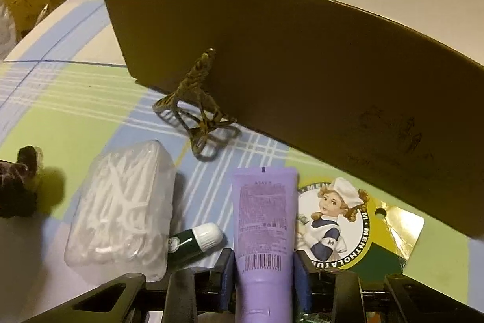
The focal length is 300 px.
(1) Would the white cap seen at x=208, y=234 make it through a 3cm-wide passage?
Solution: Yes
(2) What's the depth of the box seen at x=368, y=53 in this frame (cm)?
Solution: 12.1cm
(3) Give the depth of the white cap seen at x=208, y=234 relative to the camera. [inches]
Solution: 6.5in
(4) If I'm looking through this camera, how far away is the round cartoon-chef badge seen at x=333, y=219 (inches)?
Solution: 7.2in
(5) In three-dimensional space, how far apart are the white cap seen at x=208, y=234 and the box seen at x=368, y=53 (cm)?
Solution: 12.7cm
